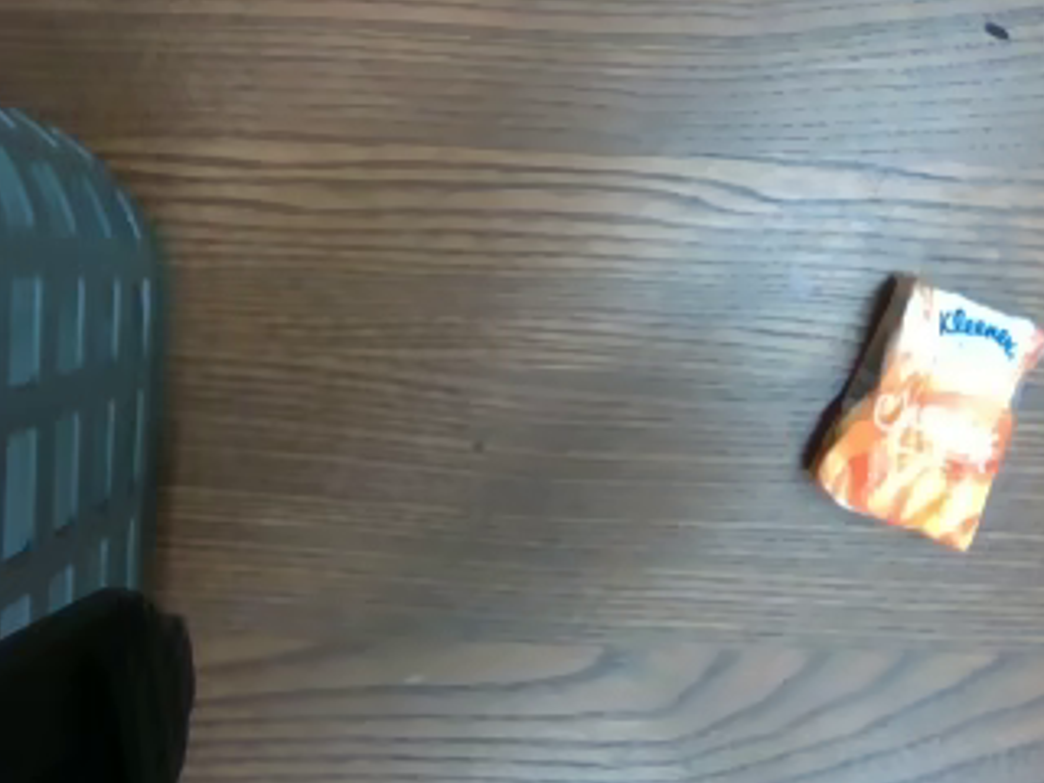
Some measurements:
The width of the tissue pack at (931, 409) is 5cm.
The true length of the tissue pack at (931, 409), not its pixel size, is 7cm.
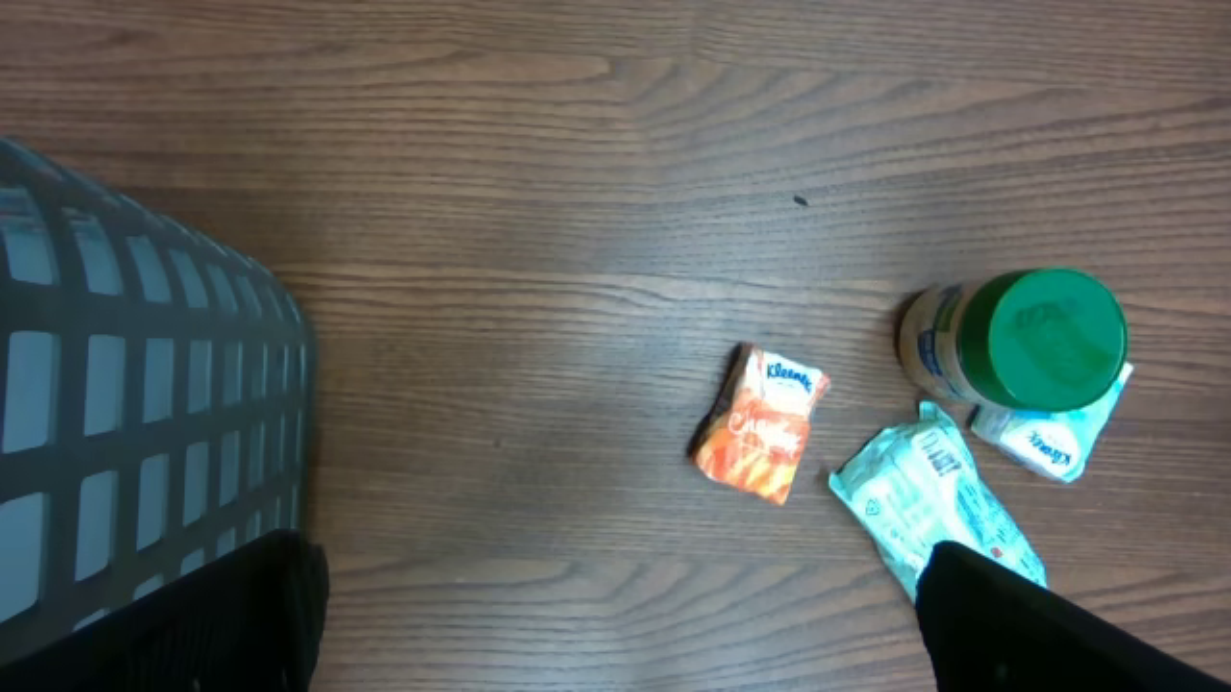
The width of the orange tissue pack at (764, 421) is 5cm.
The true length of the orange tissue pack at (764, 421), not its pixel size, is 7cm.
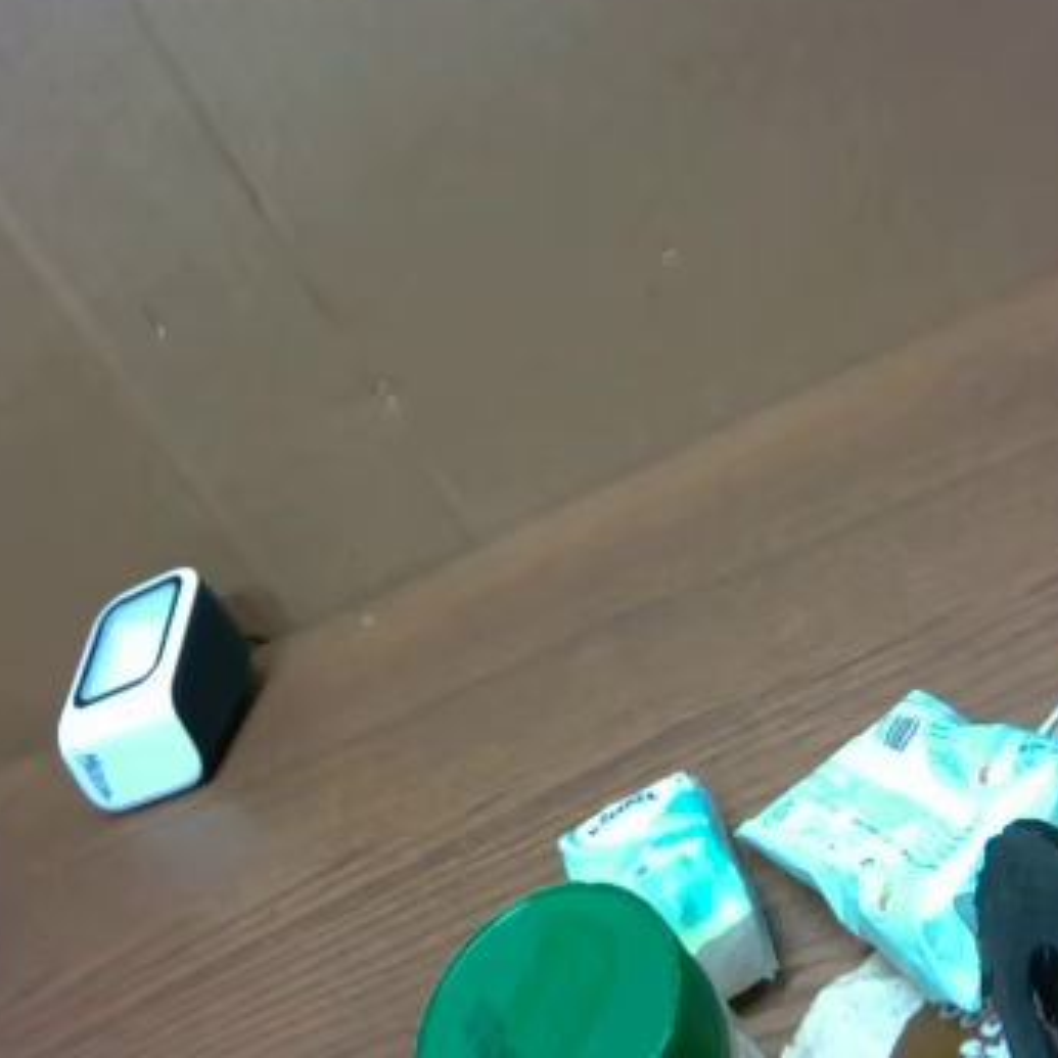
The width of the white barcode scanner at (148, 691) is 11cm.
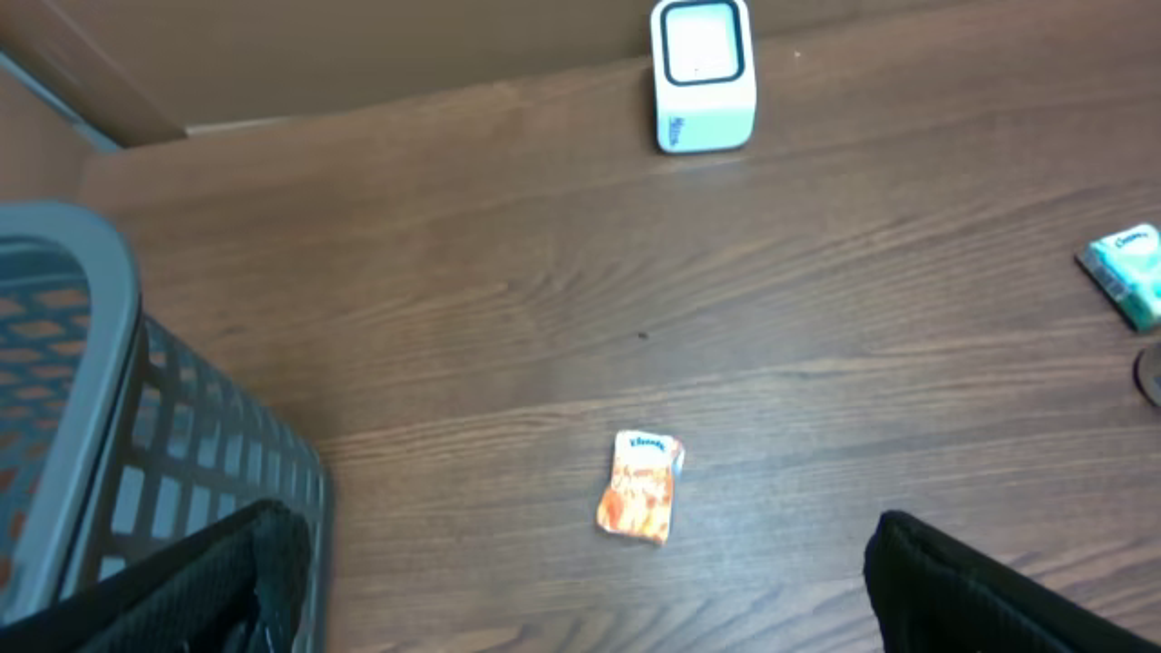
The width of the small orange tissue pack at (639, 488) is 5cm.
